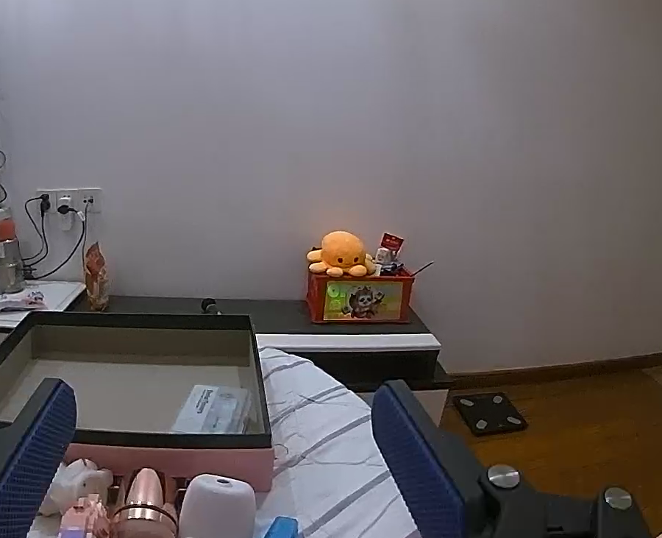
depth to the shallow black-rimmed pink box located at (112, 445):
0.29 m
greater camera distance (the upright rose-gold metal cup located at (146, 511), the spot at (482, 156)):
the spot at (482, 156)
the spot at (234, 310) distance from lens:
1.46 m
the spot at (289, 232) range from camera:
1.57 m
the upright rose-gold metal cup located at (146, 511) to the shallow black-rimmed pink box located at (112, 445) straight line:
0.07 m
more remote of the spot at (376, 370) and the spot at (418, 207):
the spot at (418, 207)
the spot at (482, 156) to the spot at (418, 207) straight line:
0.33 m
